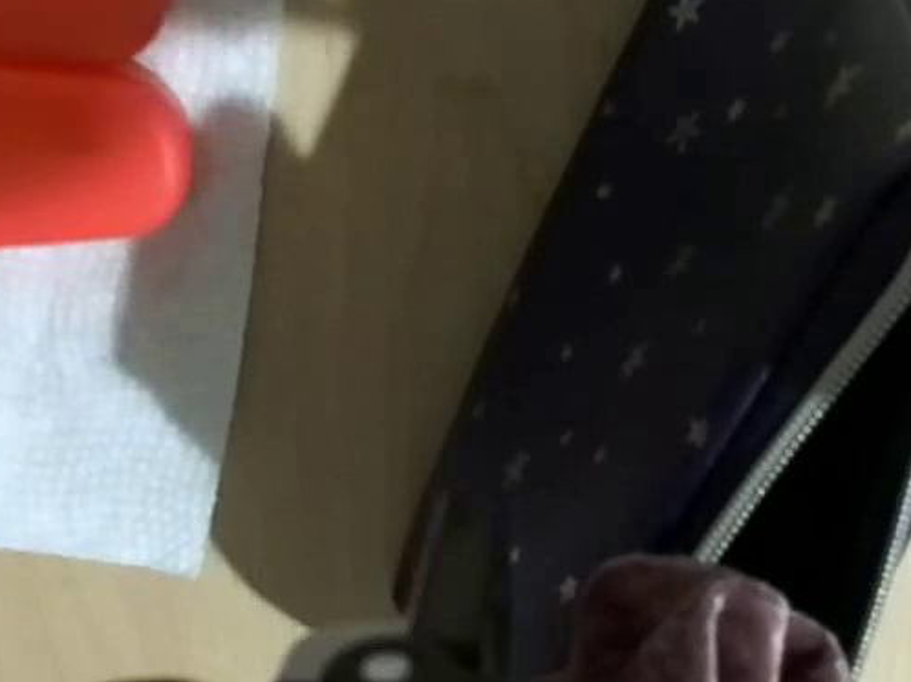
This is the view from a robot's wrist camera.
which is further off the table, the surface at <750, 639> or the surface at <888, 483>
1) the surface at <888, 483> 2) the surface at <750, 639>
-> 2
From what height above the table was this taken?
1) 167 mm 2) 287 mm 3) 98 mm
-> 2
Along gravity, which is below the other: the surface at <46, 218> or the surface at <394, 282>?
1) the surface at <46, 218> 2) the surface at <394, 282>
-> 2
